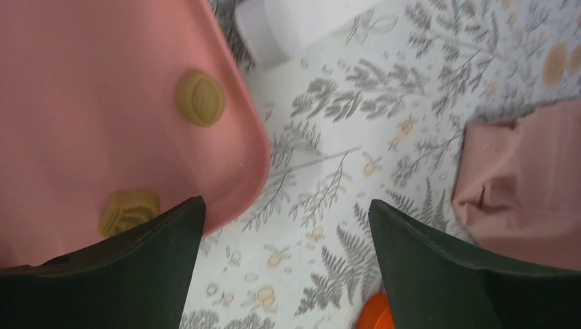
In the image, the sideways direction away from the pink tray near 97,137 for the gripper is right.
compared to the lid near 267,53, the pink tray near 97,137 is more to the left in this shot.
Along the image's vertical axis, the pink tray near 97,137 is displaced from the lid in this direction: down.
